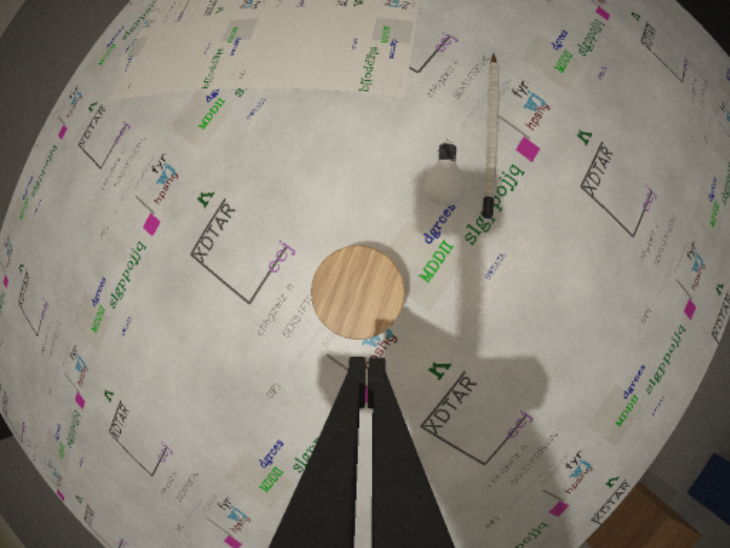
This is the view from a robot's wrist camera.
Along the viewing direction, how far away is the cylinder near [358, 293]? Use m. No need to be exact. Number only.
0.19

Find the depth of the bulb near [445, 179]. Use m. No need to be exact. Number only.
0.19

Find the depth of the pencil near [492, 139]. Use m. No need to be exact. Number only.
0.21

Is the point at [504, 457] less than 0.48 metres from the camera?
yes

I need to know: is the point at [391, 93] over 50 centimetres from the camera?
no

